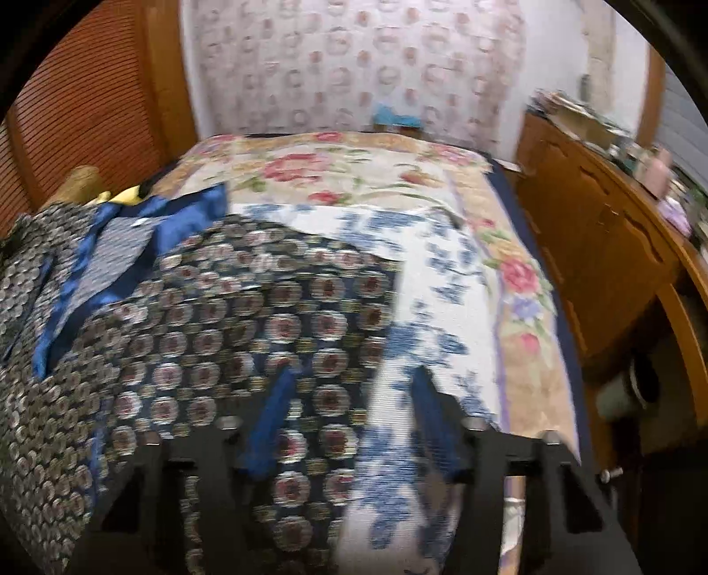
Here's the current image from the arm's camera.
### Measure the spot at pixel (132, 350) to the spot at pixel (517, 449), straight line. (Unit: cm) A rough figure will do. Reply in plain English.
Just about 20 centimetres.

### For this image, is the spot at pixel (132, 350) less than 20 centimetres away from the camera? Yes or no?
yes

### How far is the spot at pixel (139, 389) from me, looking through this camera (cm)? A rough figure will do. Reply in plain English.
11 centimetres.

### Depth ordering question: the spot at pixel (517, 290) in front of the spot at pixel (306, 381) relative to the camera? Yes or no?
no

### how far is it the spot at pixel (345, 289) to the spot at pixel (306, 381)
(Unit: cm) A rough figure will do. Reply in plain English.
Best guess: 6 centimetres.

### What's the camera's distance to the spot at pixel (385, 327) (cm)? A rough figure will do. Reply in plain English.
14 centimetres.

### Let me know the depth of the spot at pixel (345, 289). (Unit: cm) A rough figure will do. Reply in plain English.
16 centimetres or so.

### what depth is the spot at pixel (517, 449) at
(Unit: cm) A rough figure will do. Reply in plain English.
Somewhere near 6 centimetres.

